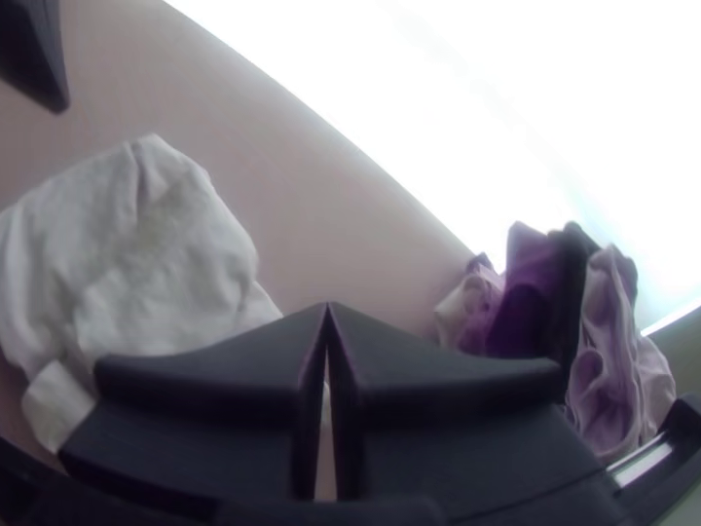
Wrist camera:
How far back is point (394, 105) relative to point (559, 250), as seen by the camera?

0.217 m

How far back is point (457, 55) relative to point (615, 247), as seen by the camera?

0.180 m

does point (382, 208) exceed 0.6 m in distance from the camera
Answer yes or no.

no

